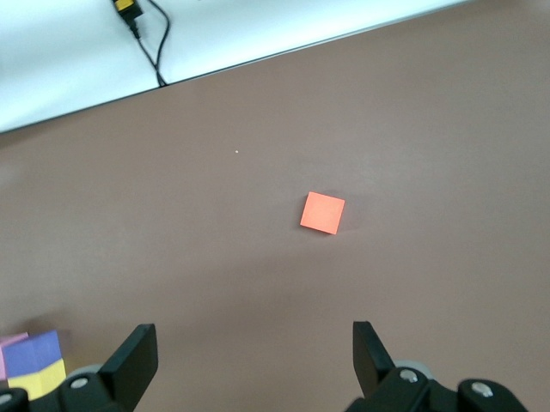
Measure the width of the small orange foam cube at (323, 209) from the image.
6.2 centimeters or so.

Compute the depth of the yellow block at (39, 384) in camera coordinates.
60.7 centimeters, roughly.

